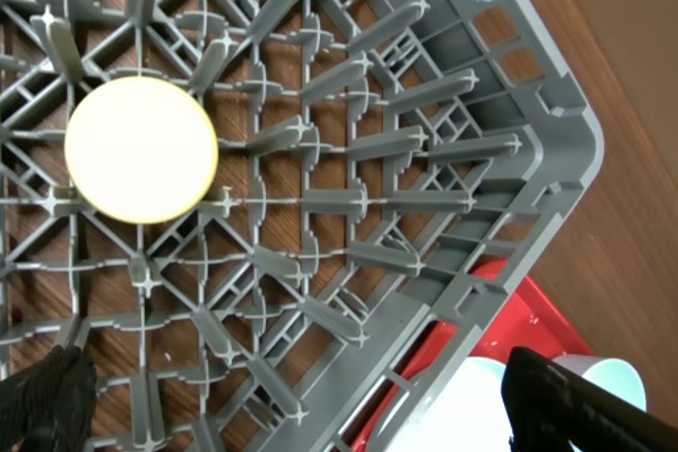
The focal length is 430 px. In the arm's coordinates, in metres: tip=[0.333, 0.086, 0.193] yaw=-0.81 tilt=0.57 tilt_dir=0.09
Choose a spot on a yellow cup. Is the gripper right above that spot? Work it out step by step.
Yellow cup: pixel (142, 148)
Where the gripper would land: (186, 265)
Gap right in the picture ≈ -0.030 m
Gap up in the picture ≈ 0.059 m
Picture right, in the arm's axes = (cos(yaw), sin(yaw)) = (cos(-0.81), sin(-0.81)) = (0.689, -0.724)
Picture up, in the arm's axes = (-sin(yaw), cos(yaw)) = (0.724, 0.689)
Move = gap right · picture right + gap up · picture up = -0.030 · (0.689, -0.724) + 0.059 · (0.724, 0.689) = (0.022, 0.062) m
Target = tip + move = (0.333, 0.086) + (0.022, 0.062) = (0.355, 0.148) m
Length of the move = √(0.022² + 0.062²) = 0.066 m
Lined up (within 0.02 m)? 0.066 ≥ 0.02, so no
